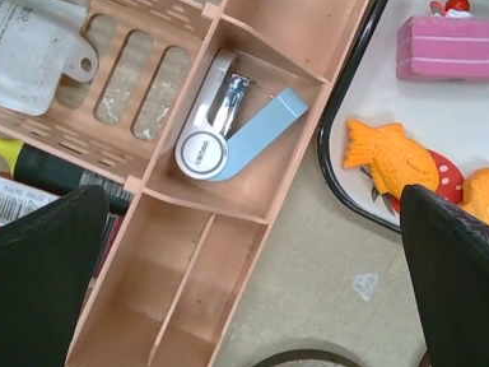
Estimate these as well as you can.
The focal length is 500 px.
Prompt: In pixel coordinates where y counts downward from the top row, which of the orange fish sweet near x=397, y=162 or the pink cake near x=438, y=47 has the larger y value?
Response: the orange fish sweet

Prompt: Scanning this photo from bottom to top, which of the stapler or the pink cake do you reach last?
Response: the pink cake

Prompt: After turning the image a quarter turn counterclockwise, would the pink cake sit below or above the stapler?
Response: above

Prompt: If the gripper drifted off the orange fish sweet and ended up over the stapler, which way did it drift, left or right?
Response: left

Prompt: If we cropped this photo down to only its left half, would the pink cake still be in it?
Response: no

